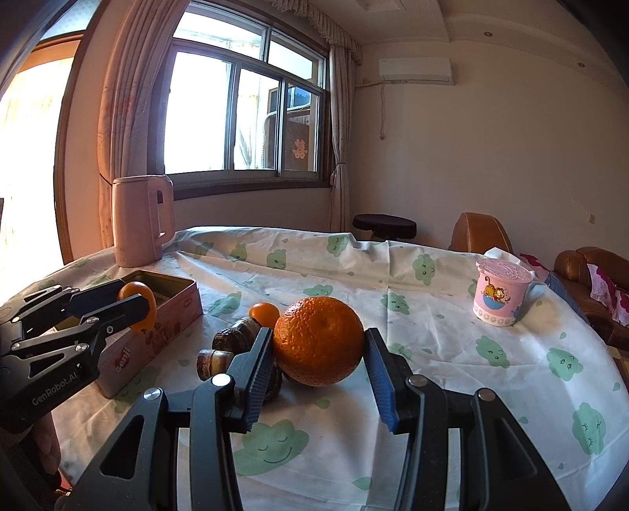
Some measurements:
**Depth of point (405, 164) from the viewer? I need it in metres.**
2.198

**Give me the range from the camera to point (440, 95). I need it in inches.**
67.6

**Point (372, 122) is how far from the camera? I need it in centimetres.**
221.9

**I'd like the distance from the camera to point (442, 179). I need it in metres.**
2.037

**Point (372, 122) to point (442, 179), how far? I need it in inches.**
38.0

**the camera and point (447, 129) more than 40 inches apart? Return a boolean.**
true

